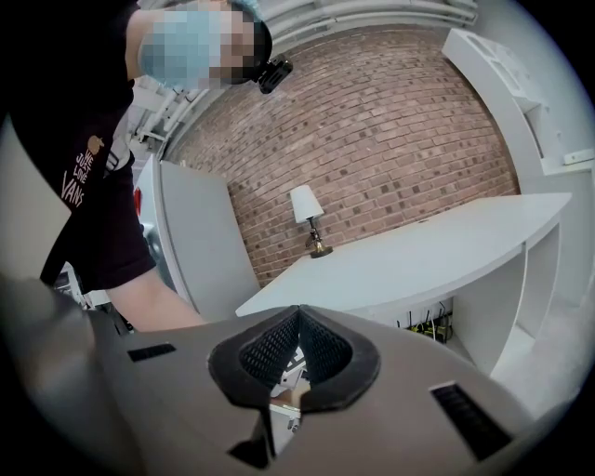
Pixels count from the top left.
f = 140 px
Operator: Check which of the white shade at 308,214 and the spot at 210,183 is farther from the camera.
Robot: spot at 210,183
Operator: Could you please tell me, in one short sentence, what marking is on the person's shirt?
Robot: The shirt has printed lettering that includes the word "VANS".
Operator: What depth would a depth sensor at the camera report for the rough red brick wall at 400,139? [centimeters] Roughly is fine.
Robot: 63
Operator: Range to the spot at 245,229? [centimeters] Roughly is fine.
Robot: 107
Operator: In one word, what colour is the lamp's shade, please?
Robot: White
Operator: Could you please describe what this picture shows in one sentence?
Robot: A wide-angle view from above a gripper shows a table lamp on a long counter against a brick wall, with a person in a face mask standing on the left.
